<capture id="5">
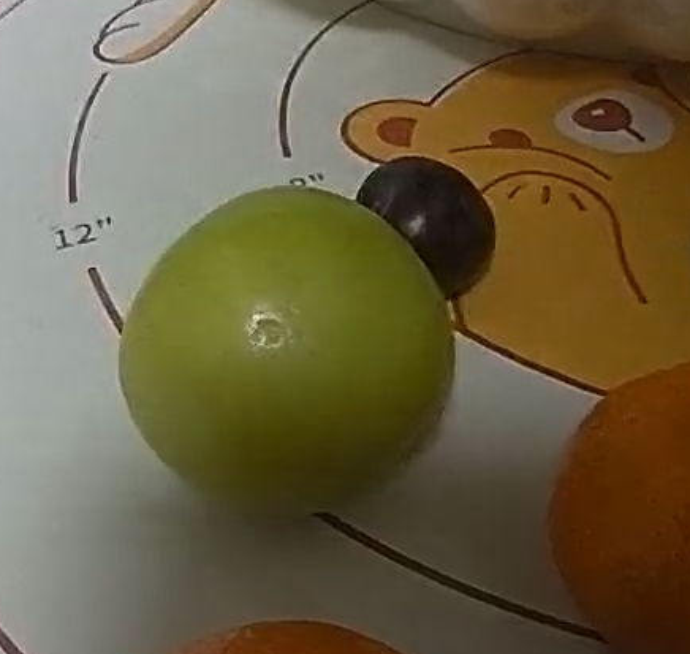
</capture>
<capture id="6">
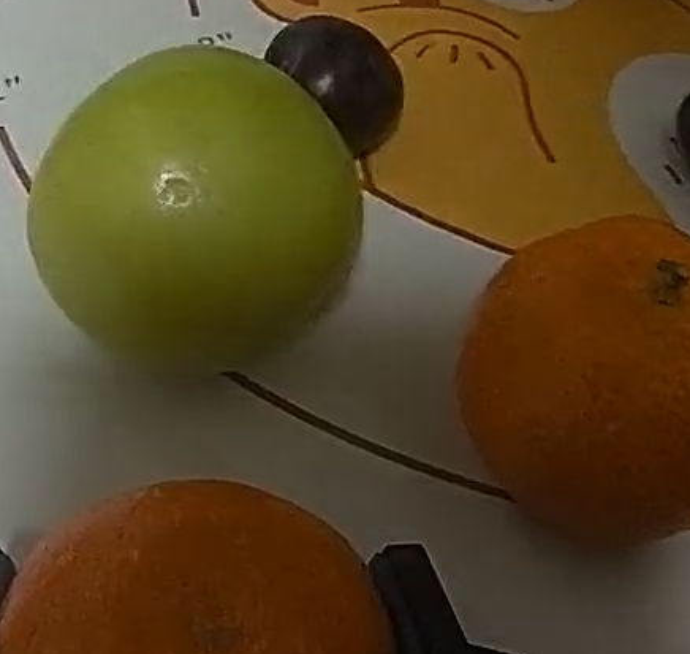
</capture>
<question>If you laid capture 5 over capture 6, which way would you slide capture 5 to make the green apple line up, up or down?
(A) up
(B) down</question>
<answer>(A)</answer>
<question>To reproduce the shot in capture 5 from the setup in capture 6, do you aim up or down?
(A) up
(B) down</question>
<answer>(A)</answer>
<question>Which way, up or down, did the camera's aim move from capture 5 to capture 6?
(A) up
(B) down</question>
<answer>(B)</answer>
